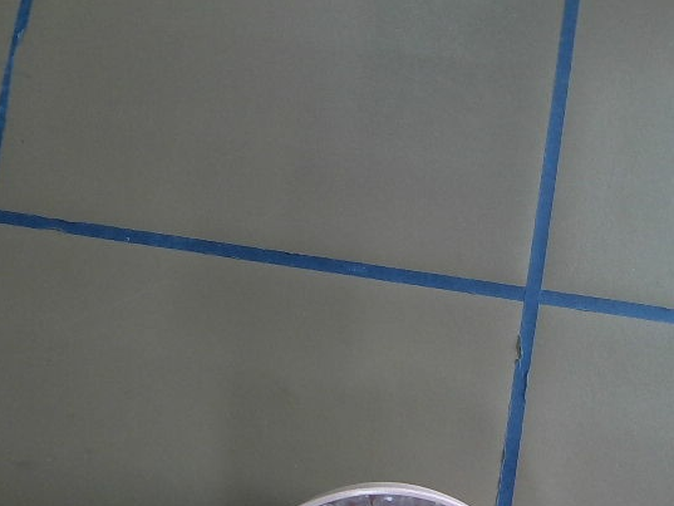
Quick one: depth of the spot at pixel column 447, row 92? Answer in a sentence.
The camera sees the spot at pixel column 447, row 92 at a depth of 41.5 centimetres.

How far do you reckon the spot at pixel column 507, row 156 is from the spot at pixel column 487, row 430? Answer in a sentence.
In the real scene, the spot at pixel column 507, row 156 and the spot at pixel column 487, row 430 are separated by 19.0 centimetres, point to point.

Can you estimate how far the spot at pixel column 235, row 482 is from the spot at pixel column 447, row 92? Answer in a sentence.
Going straight from the spot at pixel column 447, row 92 to the spot at pixel column 235, row 482 covers 31.2 centimetres.

